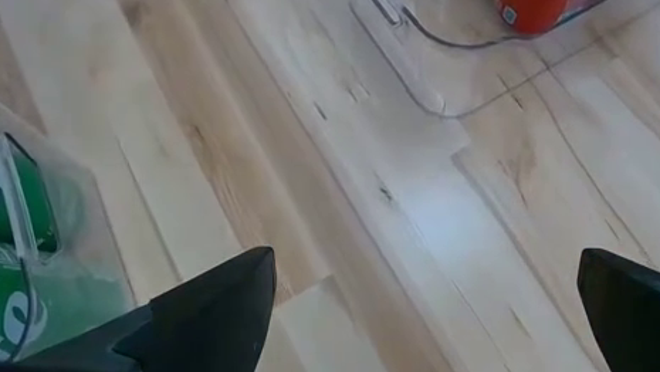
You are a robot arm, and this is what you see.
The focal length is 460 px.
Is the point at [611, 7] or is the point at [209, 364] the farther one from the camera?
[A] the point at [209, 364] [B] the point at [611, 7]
[B]
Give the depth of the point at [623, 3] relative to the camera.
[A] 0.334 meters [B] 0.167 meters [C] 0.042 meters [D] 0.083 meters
[A]
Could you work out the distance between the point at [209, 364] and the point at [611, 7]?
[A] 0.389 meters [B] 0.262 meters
[A]
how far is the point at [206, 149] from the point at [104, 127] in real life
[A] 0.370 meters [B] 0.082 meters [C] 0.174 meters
[B]
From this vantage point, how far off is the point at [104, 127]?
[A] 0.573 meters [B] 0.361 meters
[B]
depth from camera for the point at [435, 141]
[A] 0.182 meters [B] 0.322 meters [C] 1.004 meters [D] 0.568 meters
[B]
